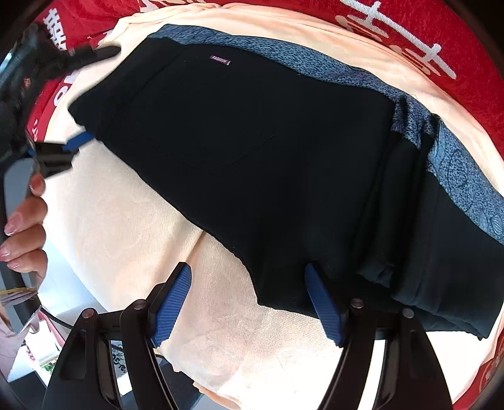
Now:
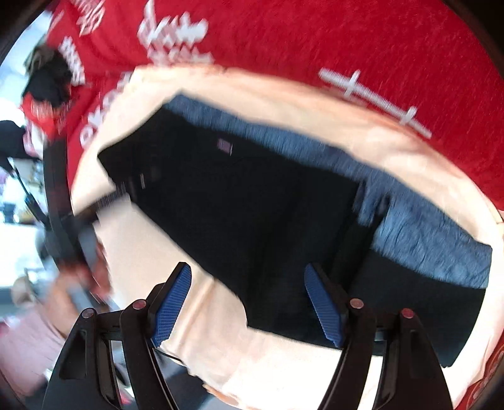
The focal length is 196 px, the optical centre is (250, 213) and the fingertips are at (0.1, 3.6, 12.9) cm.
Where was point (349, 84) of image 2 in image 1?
[370, 10]
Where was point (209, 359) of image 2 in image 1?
[198, 354]
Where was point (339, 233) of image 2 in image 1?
[383, 159]
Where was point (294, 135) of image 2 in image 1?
[308, 52]
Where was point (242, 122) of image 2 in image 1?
[243, 36]
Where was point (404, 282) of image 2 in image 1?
[454, 227]
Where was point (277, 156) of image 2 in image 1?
[288, 70]
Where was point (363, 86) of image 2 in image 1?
[385, 16]
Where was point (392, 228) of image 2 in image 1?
[444, 154]
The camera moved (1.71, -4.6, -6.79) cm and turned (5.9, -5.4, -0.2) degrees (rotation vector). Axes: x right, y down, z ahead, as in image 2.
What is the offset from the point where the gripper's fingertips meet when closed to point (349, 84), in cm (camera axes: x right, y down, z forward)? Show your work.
Match in image 1: (370, 10)
Lens distortion: too large to triangulate
Depth ≈ 16.6 cm
Right of the camera ≈ 11.3 cm
Down from the camera ≈ -14.8 cm
Offset = (right, down, depth) − fingertips = (11.3, -14.8, 16.6) − (0.1, 3.6, 12.9) = (11.2, -18.4, 3.7) cm
Between the fingers? no
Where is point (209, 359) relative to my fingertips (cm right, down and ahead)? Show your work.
Match in image 1: (198, 354)
Lens distortion: too large to triangulate
Depth ≈ 21.4 cm
Right of the camera ≈ -5.7 cm
Down from the camera ≈ 20.4 cm
Offset = (right, down, depth) − fingertips = (-5.7, 20.4, 21.4) − (0.1, 3.6, 12.9) = (-5.8, 16.8, 8.5) cm
Between the fingers? no
